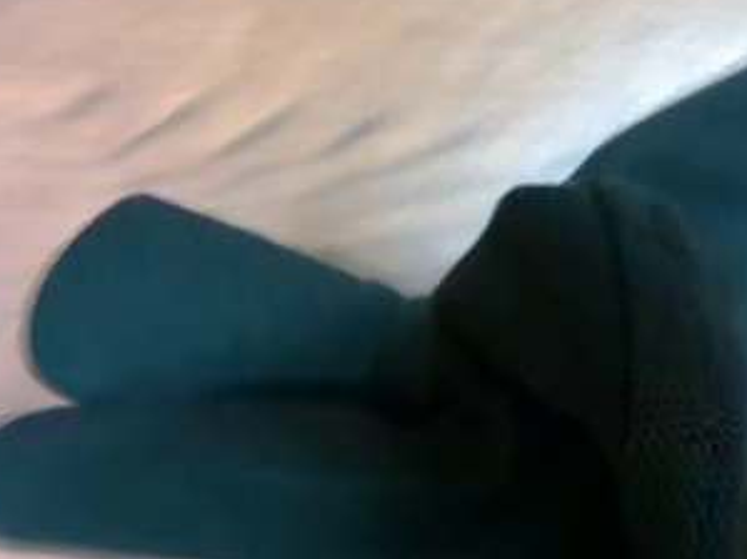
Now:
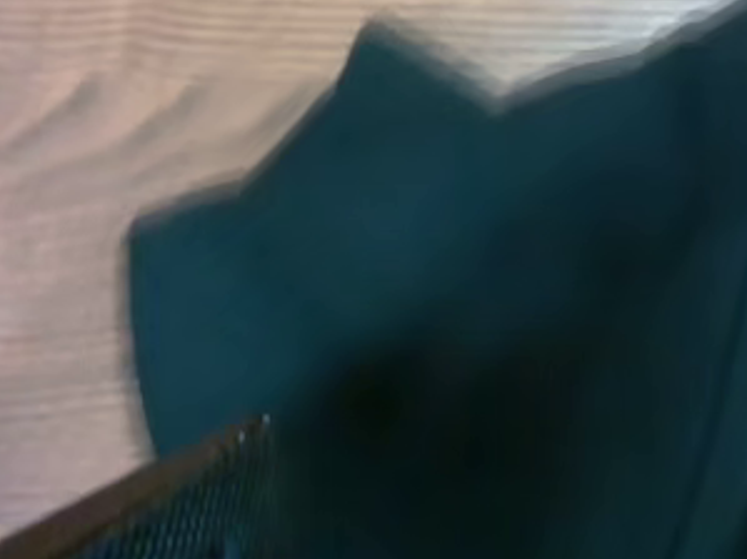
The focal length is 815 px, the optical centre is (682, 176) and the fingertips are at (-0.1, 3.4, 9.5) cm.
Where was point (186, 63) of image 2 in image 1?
[275, 94]
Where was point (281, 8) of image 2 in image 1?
[358, 57]
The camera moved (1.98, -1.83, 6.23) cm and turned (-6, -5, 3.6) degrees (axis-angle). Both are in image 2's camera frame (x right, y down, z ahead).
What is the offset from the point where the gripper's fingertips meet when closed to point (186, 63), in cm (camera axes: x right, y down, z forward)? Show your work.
Same point in image 1: (275, 94)
Lens distortion: small
With the camera's turn undone = (275, 94) rotated by (6, 5, -3.6) degrees = (349, 35)
Shift in x = 349 − 186 = 163 px
Pixels from centre = 349 − 682 = -333 px
Depth = (focal length × move right − pixels from centre × move ahead) / shift = (815 × 1.98 − (-333) × 6.23) / 163 = (1613.7 − (-2074.59)) / 163 = 3688.29 / 163 = 22.6 cm
Right of the camera ≈ -13.9 cm
Down from the camera ≈ -3.2 cm
Offset = (right, down, depth) − fingertips = (-13.9, -3.2, 22.6) − (-0.1, 3.4, 9.5) = (-13.8, -6.6, 13.1) cm
Would closing now pinch that exact spot? no
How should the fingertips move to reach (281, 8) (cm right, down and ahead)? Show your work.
Same point in image 1: (358, 57)
Lens distortion: small
With the camera's turn undone = (358, 57) rotated by (6, 5, -3.6) degrees = (423, -8)
Shift in x = 423 − 281 = 142 px
Pixels from centre = 423 − 682 = -259 px
Depth = (focal length × move right − pixels from centre × move ahead) / shift = (815 × 1.98 − (-259) × 6.23) / 142 = (1613.7 − (-1613.57)) / 142 = 3227.27 / 142 = 22.7 cm
Right of the camera = (x − centre x) × depth / focal length = (281 − 682) × 22.7 / 815 = -11.2 cm
Down from the camera = (y − centre y) × depth / focal length = (8 − 176) × 22.7 / 815 = -4.7 cm
Offset = (right, down, depth) − fingertips = (-11.2, -4.7, 22.7) − (-0.1, 3.4, 9.5) = (-11.1, -8.1, 13.2) cm
Would closing now pinch that exact spot? no
